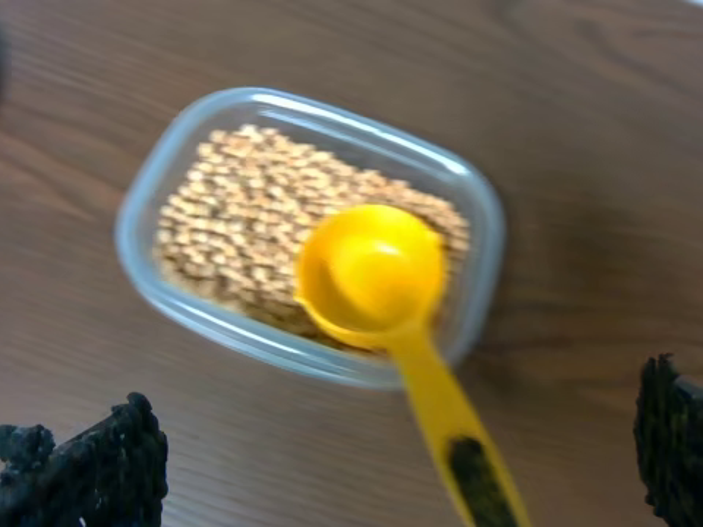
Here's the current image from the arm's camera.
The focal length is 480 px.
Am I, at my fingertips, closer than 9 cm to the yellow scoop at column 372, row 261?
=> no
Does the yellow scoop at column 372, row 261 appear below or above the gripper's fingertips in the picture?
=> above
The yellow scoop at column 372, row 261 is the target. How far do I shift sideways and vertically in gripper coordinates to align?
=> left by 0.6 cm, down by 2.7 cm
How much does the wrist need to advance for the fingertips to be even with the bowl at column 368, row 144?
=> 16.9 cm
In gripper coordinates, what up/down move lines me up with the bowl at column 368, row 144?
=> up by 2.5 cm
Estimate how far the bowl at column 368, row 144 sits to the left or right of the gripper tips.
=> left by 0.8 cm
